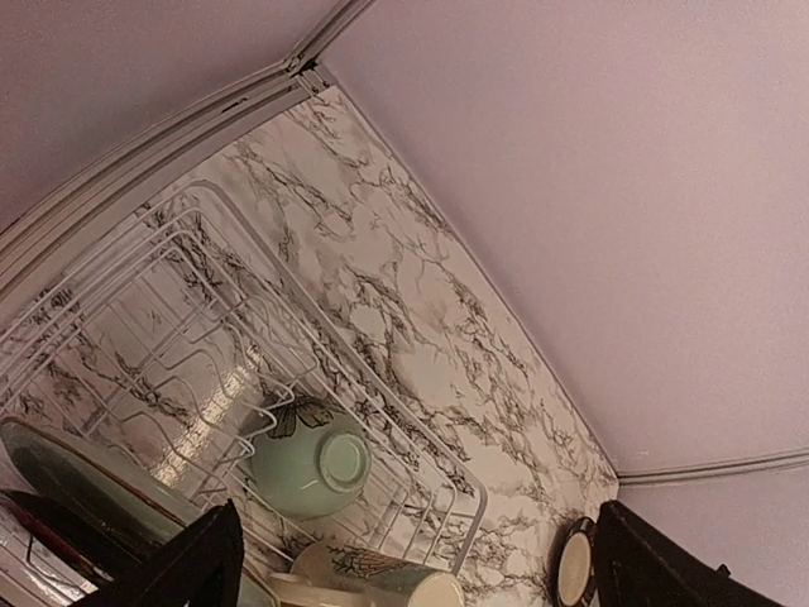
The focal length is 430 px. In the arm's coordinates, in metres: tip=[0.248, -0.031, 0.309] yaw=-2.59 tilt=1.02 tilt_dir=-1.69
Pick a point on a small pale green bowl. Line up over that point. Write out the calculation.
Small pale green bowl: at (310, 462)
Where the gripper would land: (160, 456)
Error right in the picture ≈ 0.107 m
Error up in the picture ≈ 0.004 m
Picture right, in the arm's axes = (cos(yaw), sin(yaw)) = (cos(-2.59), sin(-2.59)) = (-0.852, -0.524)
Picture up, in the arm's axes = (-sin(yaw), cos(yaw)) = (0.524, -0.852)
Move = error right × picture right + error up × picture up = 0.107 × (-0.852, -0.524) + 0.004 × (0.524, -0.852) = (-0.089, -0.059) m
New position = tip + move = (0.248, -0.031) + (-0.089, -0.059) = (0.159, -0.090) m
Distance to move = √((-0.089)² + (-0.059)²) = 0.107 m
Lined up already (within 0.02 m)? 0.107 ≥ 0.02, so no
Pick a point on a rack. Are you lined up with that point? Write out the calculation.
Rack: at (164, 350)
Where the gripper would land: (160, 456)
Error right in the picture ≈ -0.002 m
Error up in the picture ≈ 0.092 m
Picture right, in the arm's axes = (cos(yaw), sin(yaw)) = (cos(-2.59), sin(-2.59)) = (-0.852, -0.524)
Picture up, in the arm's axes = (-sin(yaw), cos(yaw)) = (0.524, -0.852)
Move = error right × picture right + error up × picture up = -0.002 × (-0.852, -0.524) + 0.092 × (0.524, -0.852) = (0.050, -0.077) m
New position = tip + move = (0.248, -0.031) + (0.050, -0.077) = (0.298, -0.108) m
Distance to move = √(0.050² + (-0.077)²) = 0.092 m
Lined up (within 0.02 m)? 0.092 ≥ 0.02, so no
